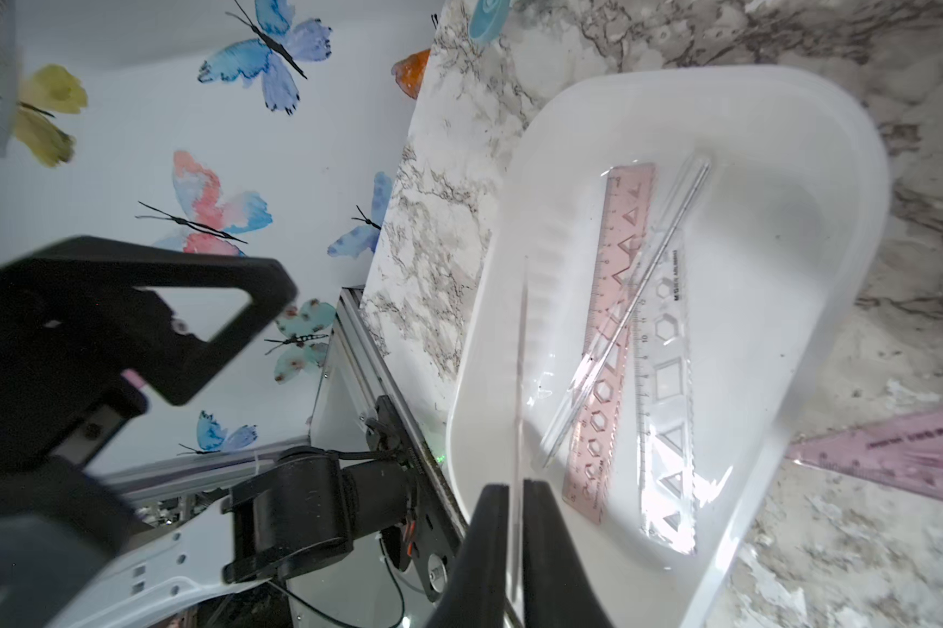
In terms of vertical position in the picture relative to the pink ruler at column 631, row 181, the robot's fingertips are further down.
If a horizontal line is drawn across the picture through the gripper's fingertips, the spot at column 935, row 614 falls below it.
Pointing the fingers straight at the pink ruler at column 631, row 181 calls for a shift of 74 mm right and 49 mm up.
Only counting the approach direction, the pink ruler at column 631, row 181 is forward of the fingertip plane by 165 mm.
